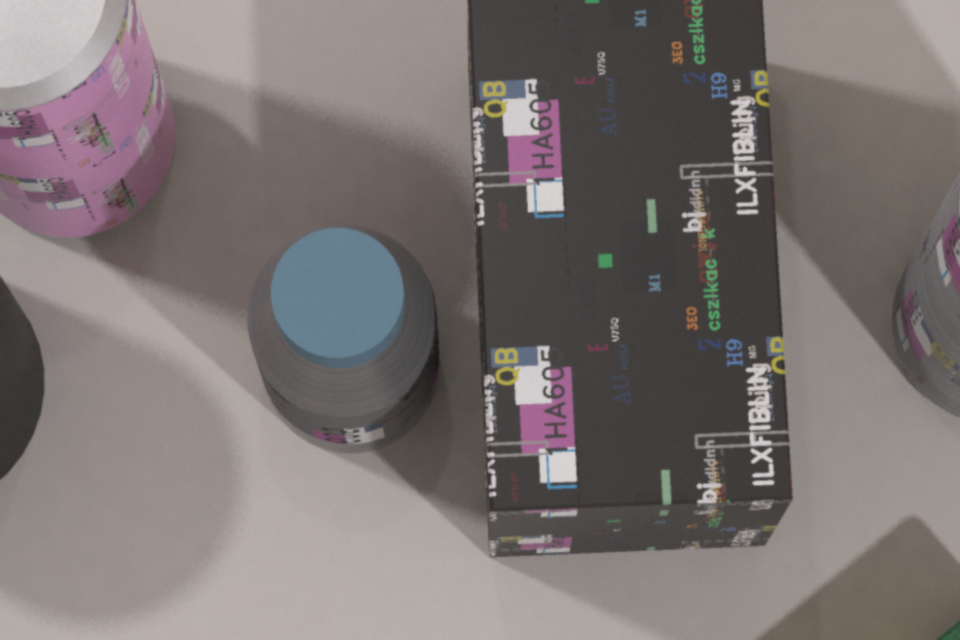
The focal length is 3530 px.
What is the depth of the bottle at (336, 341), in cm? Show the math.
Physical span ~ 4.3 cm
Edges: (259, 367), (435, 309)
Span in pixels = sqrt((435 - 259)**2 + (367 - 309)**2) = 185 px
Distance from the camera = focal length * physical span / span in pixels = 3530 * 4.3 / 185 = 82.0 cm
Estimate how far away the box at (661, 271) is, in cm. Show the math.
Physical span ~ 6.9 cm
Edges: (477, 279), (778, 266)
Span in pixels = sqrt((778 - 477)**2 + (279 - 266)**2) = 301 px
Distance from the camera = focal length * physical span / span in pixels = 3530 * 6.9 / 301 = 80.9 cm
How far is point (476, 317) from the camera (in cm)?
88.8
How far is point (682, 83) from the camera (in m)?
0.817
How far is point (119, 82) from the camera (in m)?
0.791
